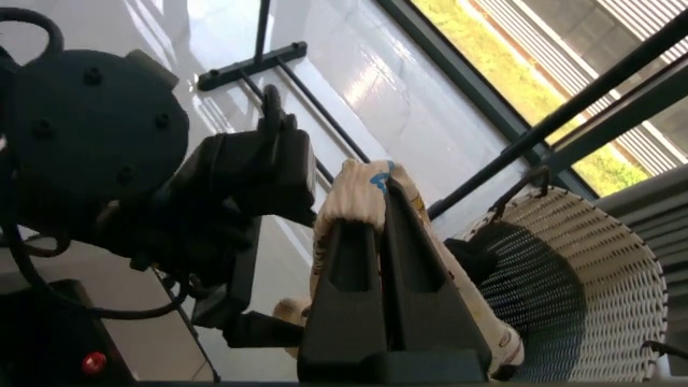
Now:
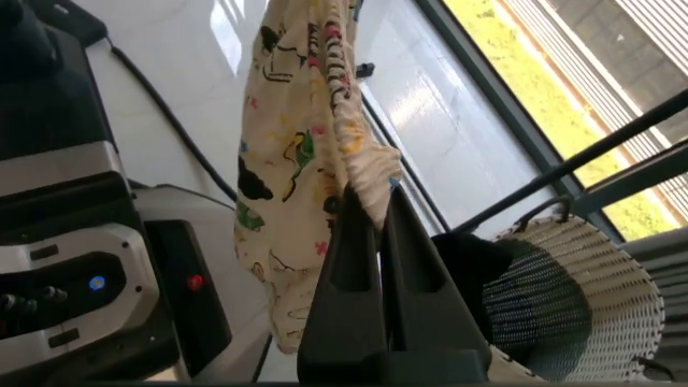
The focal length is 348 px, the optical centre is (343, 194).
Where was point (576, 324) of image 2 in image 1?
[568, 302]
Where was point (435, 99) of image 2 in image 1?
[381, 72]
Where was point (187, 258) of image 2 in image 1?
[80, 331]
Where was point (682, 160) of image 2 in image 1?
[652, 103]
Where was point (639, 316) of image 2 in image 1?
[637, 286]
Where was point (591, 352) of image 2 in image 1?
[592, 336]
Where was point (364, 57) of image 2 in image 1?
[293, 35]
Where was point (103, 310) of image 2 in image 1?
out of view
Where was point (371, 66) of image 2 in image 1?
[303, 44]
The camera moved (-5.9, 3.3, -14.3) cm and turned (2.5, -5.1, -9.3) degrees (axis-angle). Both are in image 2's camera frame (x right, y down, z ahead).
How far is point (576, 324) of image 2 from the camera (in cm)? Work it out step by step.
Same point in image 1: (568, 302)
Lens distortion: small
Corrected for the turn = (568, 302) rotated by (-2.5, 5.1, 9.3) degrees = (595, 367)
Disparity in y = 367 - 324 = 43 px
Pixels from centre = 367 - 194 = 173 px
Depth = (focal length * move down - pixels from centre * move ahead) / disparity = (348 * 3.3 - 173 * (-14.3)) / 43 = (1148.4 - (-2473.9)) / 43 = 3622.3 / 43 = 84.2 cm
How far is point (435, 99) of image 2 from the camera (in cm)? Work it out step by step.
Same point in image 1: (381, 72)
Lens distortion: small
Corrected for the turn = (381, 72) rotated by (-2.5, 5.1, 9.3) degrees = (430, 97)
Disparity in x = 430 - 435 = -5 px, too small to triangulate
Depth: about 126.5 cm
